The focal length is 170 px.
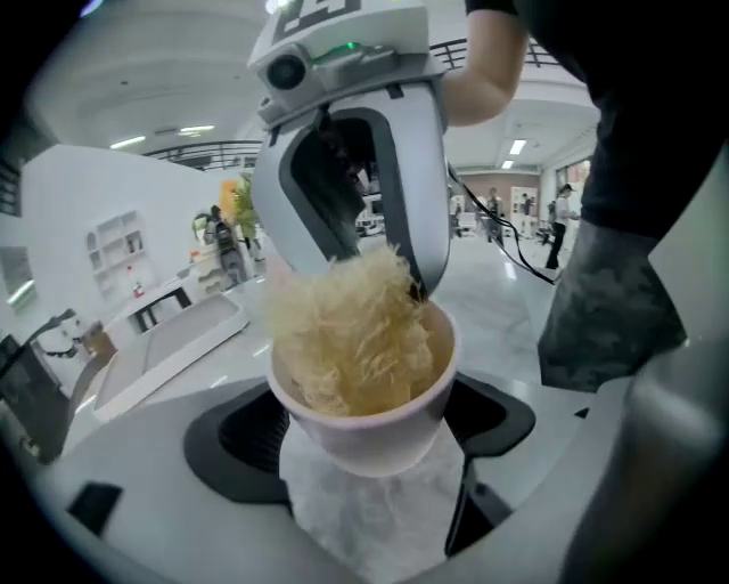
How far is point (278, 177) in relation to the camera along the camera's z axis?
3.28 inches

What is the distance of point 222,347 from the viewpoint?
8.04 inches

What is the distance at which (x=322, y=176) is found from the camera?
9.8 cm

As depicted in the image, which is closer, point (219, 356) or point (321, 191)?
point (321, 191)

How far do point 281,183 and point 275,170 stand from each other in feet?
0.043

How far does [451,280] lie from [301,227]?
286 mm

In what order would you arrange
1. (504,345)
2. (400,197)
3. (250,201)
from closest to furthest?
(400,197) < (504,345) < (250,201)

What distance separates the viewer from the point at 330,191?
0.331 feet

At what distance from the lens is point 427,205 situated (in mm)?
62

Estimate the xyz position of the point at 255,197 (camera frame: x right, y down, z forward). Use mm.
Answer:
(-69, -58, 89)

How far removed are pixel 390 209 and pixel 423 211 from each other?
13 millimetres

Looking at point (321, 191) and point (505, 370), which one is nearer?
point (321, 191)

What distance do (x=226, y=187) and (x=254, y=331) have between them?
31.1 centimetres

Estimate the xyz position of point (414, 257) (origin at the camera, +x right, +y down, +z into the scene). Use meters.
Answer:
(0.018, -0.013, 0.064)

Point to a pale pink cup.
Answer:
(370,422)

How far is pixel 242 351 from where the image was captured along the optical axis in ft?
0.635

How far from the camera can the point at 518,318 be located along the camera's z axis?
6.80 inches

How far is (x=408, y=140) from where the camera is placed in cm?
6.3
